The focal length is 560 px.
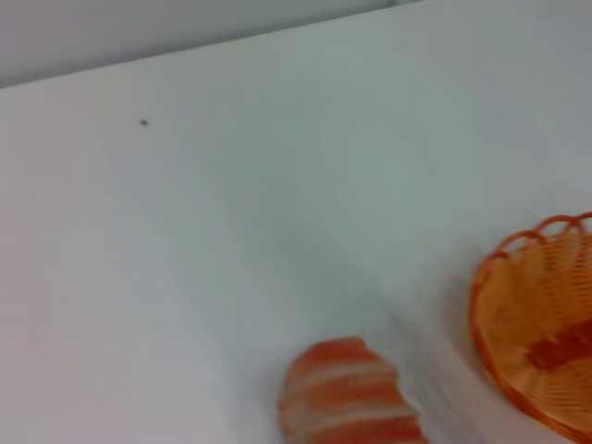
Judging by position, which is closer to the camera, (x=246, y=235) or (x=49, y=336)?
(x=49, y=336)

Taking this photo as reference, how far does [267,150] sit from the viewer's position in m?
0.38

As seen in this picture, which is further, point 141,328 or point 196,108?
point 196,108

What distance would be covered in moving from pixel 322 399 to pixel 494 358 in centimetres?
10.7

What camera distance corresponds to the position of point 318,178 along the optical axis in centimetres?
37.3

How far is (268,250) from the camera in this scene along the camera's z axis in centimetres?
33.1

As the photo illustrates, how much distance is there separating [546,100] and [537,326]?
0.797 ft

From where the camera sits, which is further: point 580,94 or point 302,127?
point 580,94

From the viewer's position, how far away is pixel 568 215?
0.41m

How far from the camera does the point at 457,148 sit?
426 millimetres

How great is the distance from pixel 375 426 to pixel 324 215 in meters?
0.15

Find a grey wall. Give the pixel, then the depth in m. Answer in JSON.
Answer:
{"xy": [186, 28], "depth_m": 0.404}

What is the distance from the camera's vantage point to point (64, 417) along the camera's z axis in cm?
25.6

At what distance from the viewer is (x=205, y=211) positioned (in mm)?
336

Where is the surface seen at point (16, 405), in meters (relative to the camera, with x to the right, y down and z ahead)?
(-0.123, 0.082, 0.256)

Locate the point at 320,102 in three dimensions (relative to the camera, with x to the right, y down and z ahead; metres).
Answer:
(0.023, -0.091, 0.417)

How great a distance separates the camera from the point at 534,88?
0.50 meters

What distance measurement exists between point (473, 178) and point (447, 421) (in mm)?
185
